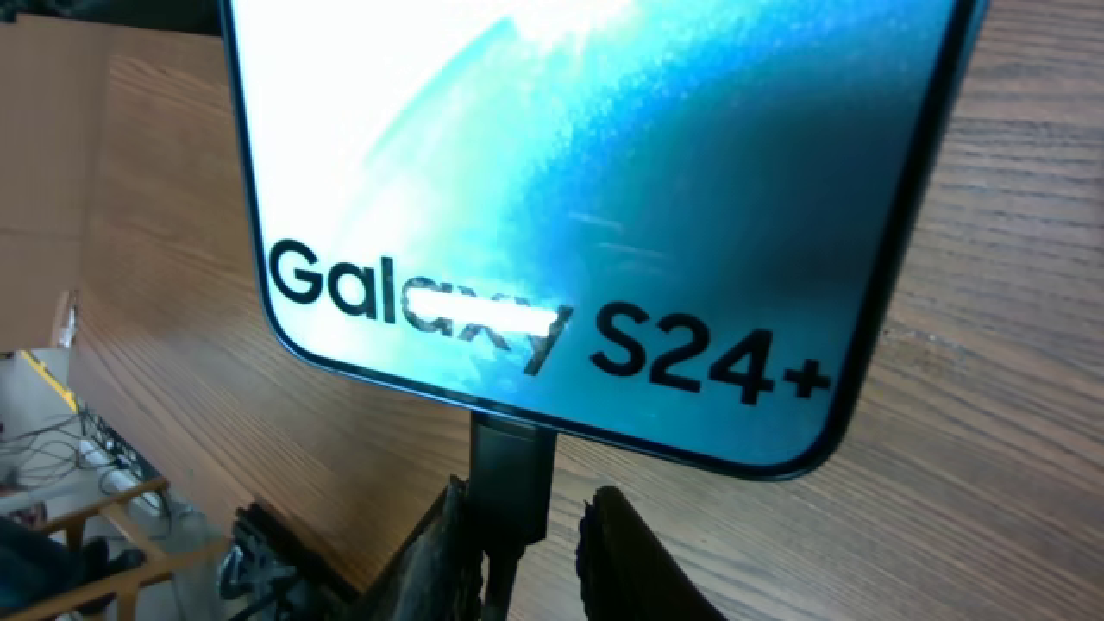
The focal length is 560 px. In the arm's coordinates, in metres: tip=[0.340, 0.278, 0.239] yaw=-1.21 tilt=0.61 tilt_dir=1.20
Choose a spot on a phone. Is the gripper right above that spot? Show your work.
Phone: at (583, 190)
Going straight down, the gripper lands at: (545, 513)
Offset right in the image ≈ 0.018 m
Offset up in the image ≈ 0.049 m
Image right, in the arm's axes = (cos(yaw), sin(yaw)) = (cos(-1.21), sin(-1.21)) = (0.353, -0.936)
Image up, in the arm's axes = (-sin(yaw), cos(yaw)) = (0.936, 0.353)
Move = offset right × image right + offset up × image up = 0.018 × (0.353, -0.936) + 0.049 × (0.936, 0.353) = (0.052, 0.000) m
New position = tip + move = (0.340, 0.278) + (0.052, 0.000) = (0.392, 0.278) m
Distance to move = √(0.052² + 0.000²) = 0.052 m
Lined up (within 0.02 m)? 0.052 ≥ 0.02, so no
